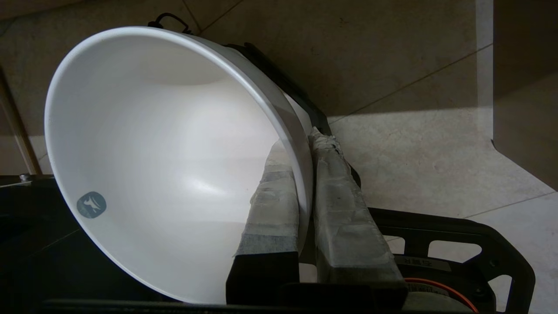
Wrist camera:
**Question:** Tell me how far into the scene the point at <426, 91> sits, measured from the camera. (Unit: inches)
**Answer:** 22.6in.

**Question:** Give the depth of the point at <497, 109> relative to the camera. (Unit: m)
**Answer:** 0.495m.

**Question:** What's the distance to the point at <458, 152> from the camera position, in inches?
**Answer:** 23.5in.

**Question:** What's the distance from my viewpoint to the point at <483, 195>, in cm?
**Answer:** 61.2cm.

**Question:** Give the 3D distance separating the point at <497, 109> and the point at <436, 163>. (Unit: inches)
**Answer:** 6.4in.

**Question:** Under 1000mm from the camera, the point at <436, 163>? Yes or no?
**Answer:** Yes.

